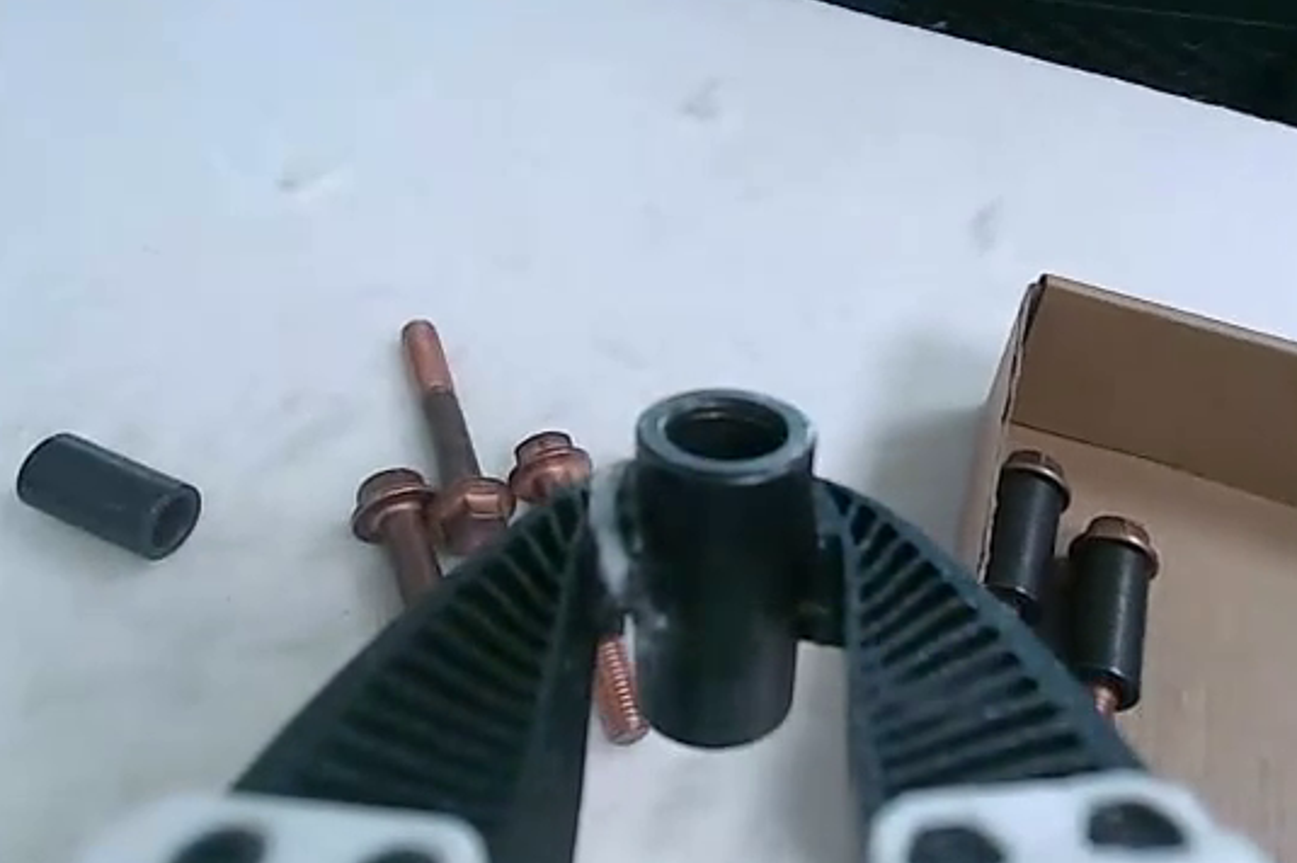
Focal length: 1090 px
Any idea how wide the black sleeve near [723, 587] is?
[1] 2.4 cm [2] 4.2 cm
1
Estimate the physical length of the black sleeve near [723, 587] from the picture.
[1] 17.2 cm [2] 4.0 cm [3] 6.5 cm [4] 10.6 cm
2
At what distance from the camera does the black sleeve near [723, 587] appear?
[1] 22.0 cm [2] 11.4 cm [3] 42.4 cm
2
